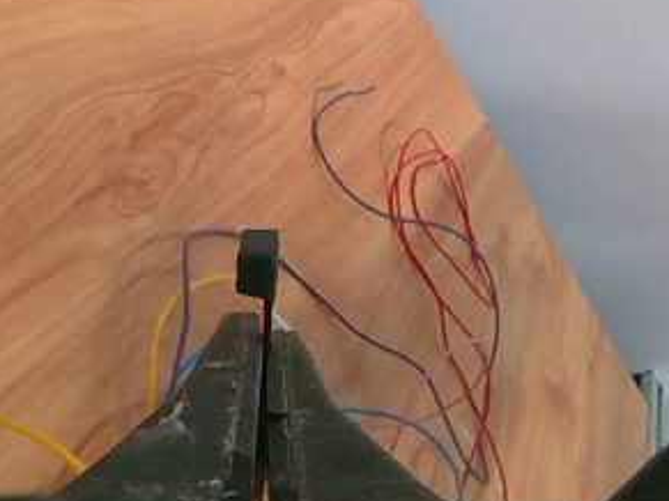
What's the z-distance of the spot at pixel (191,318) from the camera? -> Depth: 29.5 cm.
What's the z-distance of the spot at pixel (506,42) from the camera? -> Depth: 71.2 cm.
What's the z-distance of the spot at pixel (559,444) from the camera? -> Depth: 53.1 cm.
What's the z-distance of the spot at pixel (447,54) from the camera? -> Depth: 65.7 cm.
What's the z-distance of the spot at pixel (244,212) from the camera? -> Depth: 34.6 cm.
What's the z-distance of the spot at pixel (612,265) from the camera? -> Depth: 76.1 cm.
